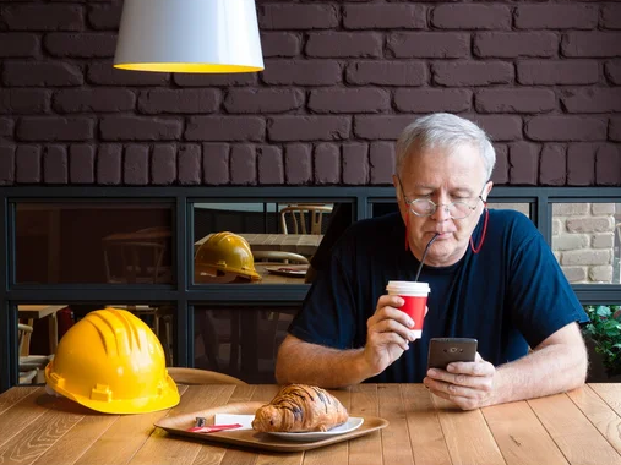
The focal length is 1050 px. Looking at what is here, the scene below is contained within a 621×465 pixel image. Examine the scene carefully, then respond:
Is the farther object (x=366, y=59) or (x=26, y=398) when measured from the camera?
(x=366, y=59)

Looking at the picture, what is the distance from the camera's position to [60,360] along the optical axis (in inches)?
95.0

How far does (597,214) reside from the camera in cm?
350

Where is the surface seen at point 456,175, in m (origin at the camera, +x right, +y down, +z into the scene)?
(0.36, -0.14, 2.59)

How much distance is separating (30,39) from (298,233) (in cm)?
109

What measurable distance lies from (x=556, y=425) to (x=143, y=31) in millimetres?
1215

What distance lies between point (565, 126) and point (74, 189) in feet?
5.34

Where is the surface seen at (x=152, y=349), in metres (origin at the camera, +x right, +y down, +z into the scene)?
(-0.37, 0.27, 2.46)

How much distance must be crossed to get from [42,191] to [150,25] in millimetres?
1370

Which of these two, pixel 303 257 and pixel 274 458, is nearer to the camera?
pixel 274 458

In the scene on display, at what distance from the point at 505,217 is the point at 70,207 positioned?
4.99 ft

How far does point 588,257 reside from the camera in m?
3.54

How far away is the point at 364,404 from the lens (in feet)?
7.85

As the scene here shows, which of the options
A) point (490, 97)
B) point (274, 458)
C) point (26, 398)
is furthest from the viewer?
point (490, 97)

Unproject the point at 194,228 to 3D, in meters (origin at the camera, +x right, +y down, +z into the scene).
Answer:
(-0.39, -0.01, 3.57)

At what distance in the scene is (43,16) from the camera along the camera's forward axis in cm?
345

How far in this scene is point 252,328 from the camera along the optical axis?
362 cm

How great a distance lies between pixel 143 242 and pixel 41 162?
0.43 metres

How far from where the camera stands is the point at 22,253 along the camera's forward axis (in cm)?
359

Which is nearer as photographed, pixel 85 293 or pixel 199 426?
pixel 199 426

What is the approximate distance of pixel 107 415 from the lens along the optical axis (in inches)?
91.7

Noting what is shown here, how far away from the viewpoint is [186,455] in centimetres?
200

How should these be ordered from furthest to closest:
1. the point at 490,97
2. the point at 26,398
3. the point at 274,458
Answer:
the point at 490,97
the point at 26,398
the point at 274,458
